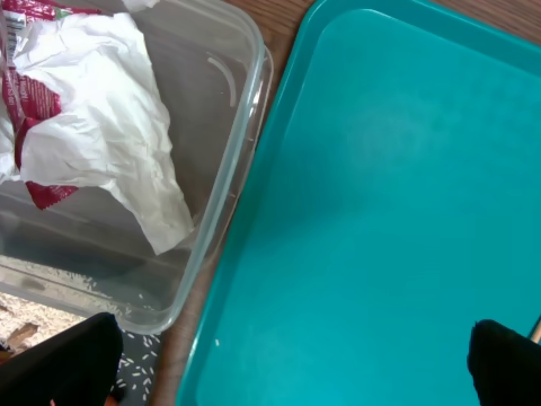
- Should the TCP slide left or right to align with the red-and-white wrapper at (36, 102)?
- Left.
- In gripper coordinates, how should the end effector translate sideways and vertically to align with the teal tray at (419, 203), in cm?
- Right 10.2 cm; down 6.1 cm.
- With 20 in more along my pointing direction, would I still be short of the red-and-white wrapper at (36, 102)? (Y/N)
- N.
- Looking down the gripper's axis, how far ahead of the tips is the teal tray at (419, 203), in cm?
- About 20.0 cm.
